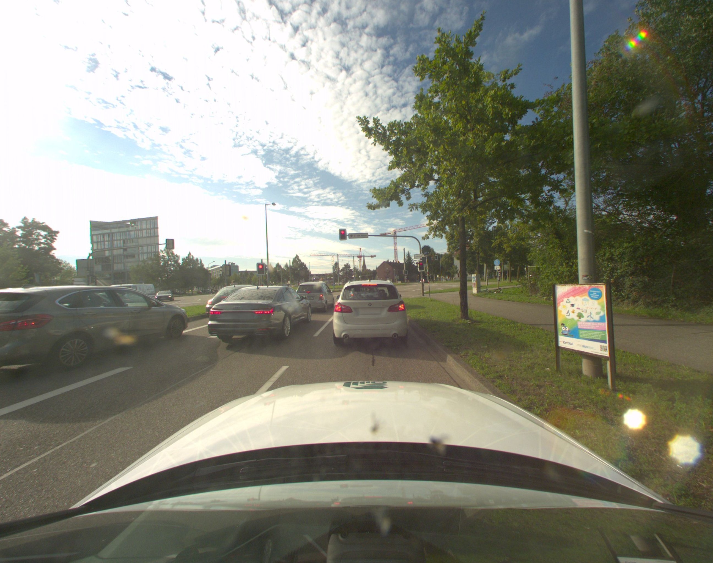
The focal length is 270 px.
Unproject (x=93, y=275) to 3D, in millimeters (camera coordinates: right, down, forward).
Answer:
(-24363, -396, 24210)

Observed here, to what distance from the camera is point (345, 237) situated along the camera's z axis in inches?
918

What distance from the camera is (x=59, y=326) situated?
4805 millimetres

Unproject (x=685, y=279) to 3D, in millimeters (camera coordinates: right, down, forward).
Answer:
(8649, -9, 7111)

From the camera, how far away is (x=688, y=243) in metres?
7.19

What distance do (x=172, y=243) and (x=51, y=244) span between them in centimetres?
4747

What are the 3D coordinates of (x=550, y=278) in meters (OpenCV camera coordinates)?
(8.17, -0.07, 11.52)

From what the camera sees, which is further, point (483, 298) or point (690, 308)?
point (483, 298)

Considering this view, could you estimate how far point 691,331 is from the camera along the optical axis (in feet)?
17.9

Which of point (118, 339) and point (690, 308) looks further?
point (690, 308)

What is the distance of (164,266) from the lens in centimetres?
6667

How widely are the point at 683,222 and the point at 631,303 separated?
8.12 ft

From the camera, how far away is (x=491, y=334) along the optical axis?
6215mm

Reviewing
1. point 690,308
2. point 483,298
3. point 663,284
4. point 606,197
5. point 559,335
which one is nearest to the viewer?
point 559,335

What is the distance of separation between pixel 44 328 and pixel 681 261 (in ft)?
44.9

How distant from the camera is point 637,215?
8683 millimetres

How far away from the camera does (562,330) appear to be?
12.1 feet

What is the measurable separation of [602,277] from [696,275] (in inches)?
92.3

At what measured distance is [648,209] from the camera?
7.66 meters

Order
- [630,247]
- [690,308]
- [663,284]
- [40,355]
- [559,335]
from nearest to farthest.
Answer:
1. [559,335]
2. [40,355]
3. [690,308]
4. [663,284]
5. [630,247]

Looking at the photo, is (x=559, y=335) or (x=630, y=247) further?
(x=630, y=247)

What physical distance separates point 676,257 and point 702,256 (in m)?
0.40

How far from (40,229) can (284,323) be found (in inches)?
2810
